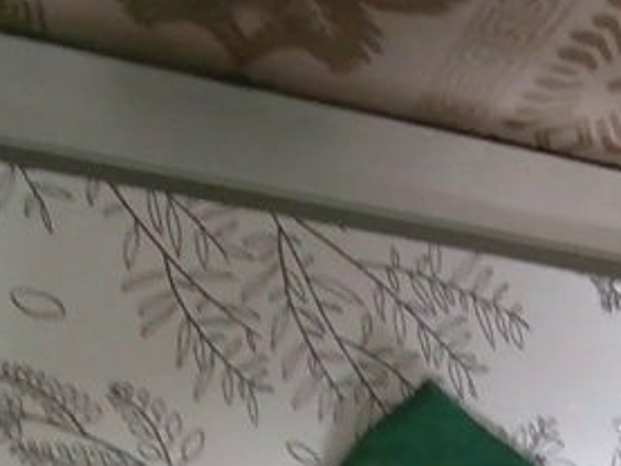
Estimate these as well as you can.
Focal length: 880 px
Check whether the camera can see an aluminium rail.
yes

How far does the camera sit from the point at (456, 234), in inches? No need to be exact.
7 inches or so.

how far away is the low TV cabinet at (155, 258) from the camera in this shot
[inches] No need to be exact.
No low TV cabinet in view, so I can't say.

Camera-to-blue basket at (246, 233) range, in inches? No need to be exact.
No blue basket in view, so I can't say.

